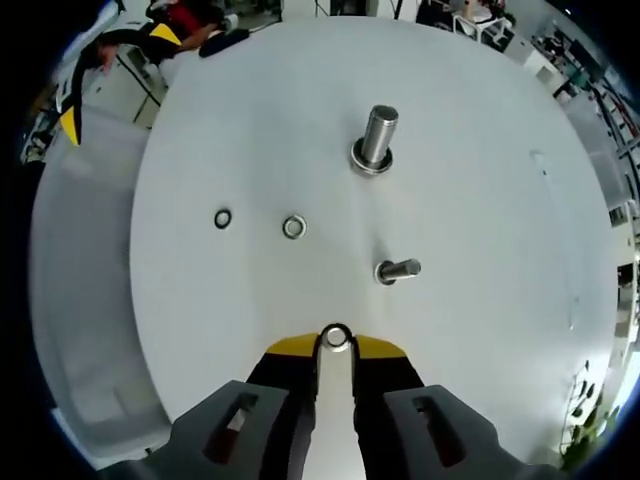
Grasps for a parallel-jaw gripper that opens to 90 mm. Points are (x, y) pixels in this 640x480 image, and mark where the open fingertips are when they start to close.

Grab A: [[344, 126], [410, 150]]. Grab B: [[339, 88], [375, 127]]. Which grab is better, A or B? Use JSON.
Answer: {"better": "A", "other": "finger_hits_object"}

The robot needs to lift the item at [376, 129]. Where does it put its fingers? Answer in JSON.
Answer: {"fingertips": [[354, 133], [399, 148]]}

